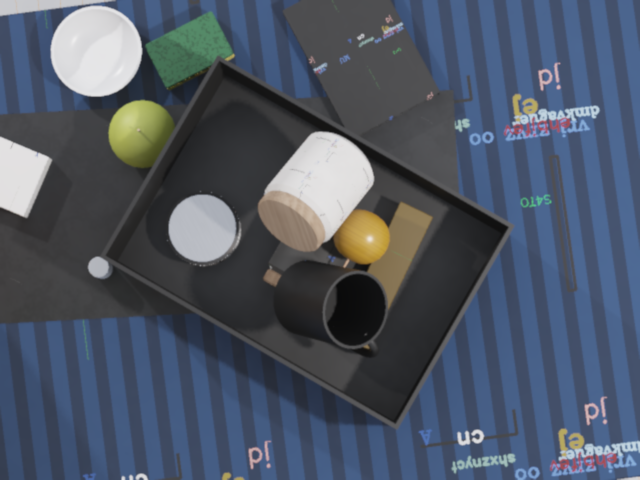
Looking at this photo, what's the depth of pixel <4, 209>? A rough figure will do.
Somewhere near 235 centimeters.
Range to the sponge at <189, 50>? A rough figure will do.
It's about 234 centimeters away.
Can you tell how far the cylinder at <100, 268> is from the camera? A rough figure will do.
It's about 231 centimeters away.
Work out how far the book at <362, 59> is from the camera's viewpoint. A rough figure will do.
234 centimeters from the camera.
